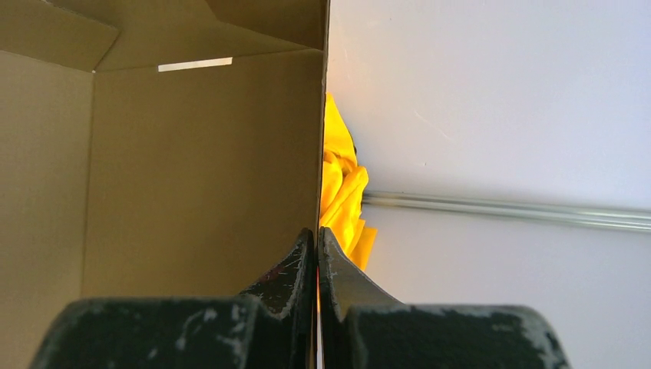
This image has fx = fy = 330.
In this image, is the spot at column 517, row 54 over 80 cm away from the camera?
no
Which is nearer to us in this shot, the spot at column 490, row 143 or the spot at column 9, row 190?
spot at column 9, row 190
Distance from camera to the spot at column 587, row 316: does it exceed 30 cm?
yes
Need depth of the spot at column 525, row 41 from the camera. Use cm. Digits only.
46.6
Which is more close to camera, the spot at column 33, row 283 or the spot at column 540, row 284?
spot at column 33, row 283
